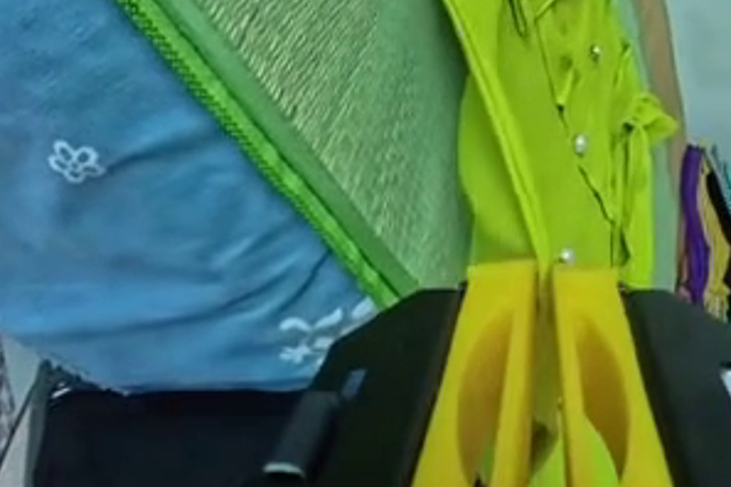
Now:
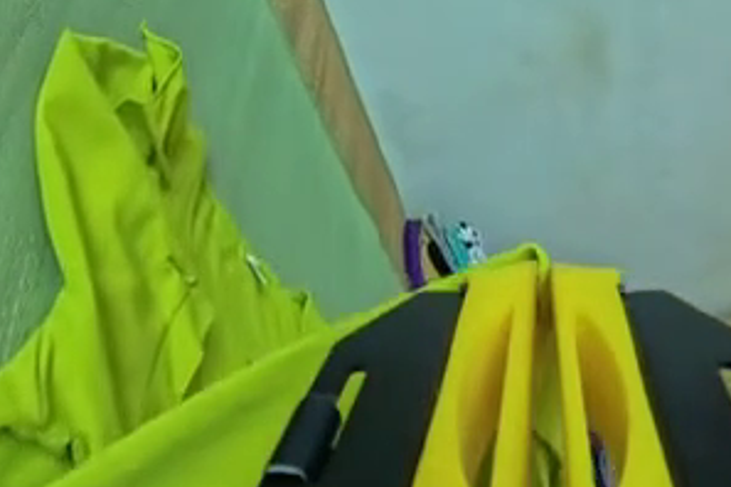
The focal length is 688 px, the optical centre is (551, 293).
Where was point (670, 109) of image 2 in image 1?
out of view
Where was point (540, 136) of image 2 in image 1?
out of view
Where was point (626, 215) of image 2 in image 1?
out of view
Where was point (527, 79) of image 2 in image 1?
out of view
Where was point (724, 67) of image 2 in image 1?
out of view
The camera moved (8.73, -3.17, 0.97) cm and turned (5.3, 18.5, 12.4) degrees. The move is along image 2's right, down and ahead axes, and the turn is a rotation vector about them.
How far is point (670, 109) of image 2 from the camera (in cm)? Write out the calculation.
Same point in image 1: out of view, so can't triangulate
Depth ~ 170.2 cm
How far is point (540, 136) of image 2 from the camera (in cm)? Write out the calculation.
Same point in image 1: out of view, so can't triangulate
Depth ~ 168.3 cm
